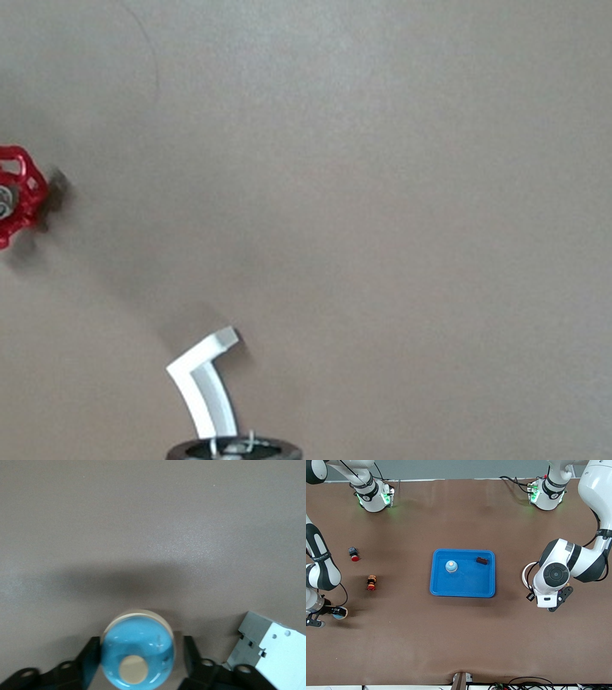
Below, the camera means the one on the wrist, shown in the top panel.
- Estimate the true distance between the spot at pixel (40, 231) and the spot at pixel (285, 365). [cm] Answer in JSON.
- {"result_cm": 13.1}
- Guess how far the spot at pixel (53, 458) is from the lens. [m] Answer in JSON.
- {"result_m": 0.307}
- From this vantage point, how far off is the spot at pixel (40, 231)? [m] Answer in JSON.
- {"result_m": 0.307}
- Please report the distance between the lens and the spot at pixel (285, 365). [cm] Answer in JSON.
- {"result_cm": 28.4}
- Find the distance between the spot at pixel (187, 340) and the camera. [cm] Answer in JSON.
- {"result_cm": 29.3}
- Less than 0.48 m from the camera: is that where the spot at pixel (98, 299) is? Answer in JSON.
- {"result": true}
